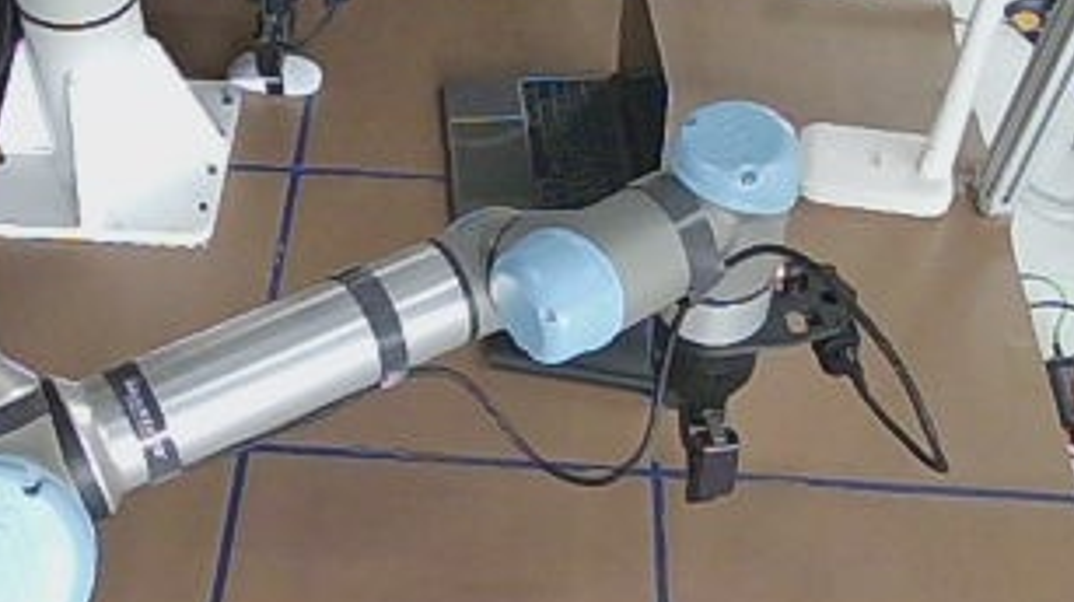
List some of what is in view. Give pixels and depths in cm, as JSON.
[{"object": "white desk lamp", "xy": [844, 169], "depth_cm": 145.0}]
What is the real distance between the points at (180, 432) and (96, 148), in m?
0.692
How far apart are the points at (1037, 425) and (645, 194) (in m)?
0.700
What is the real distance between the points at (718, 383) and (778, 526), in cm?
34.7
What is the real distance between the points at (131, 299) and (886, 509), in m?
0.788
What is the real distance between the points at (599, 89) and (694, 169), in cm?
86.7
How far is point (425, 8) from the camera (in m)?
1.654
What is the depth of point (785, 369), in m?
1.314
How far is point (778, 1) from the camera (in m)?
1.679
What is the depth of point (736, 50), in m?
1.622
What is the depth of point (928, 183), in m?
1.436
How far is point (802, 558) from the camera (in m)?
1.185
